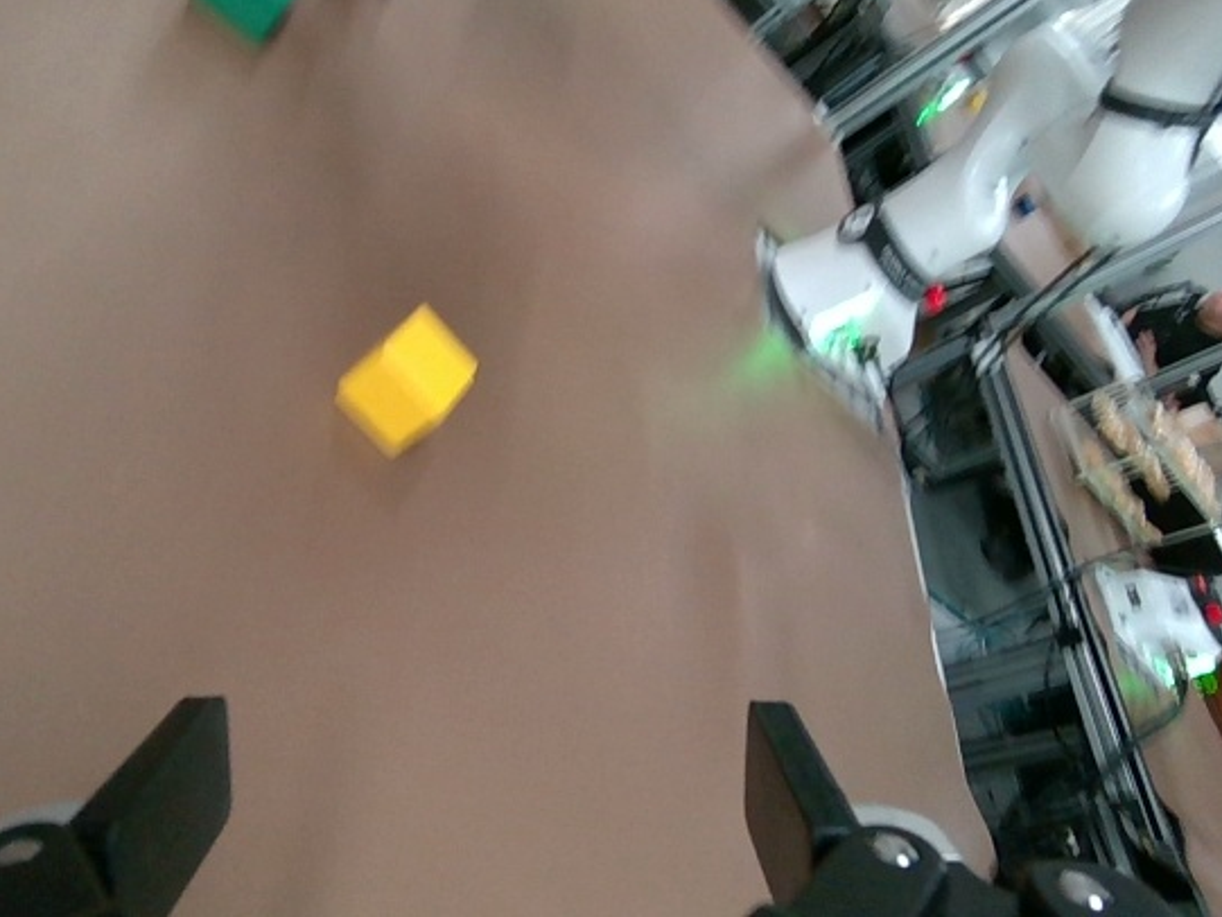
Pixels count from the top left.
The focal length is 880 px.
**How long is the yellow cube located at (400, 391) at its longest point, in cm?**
I'd say 7.7 cm.

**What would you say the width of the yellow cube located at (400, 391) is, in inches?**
Best guess: 2.1 in.

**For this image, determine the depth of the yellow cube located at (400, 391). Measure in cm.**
That's 47.9 cm.

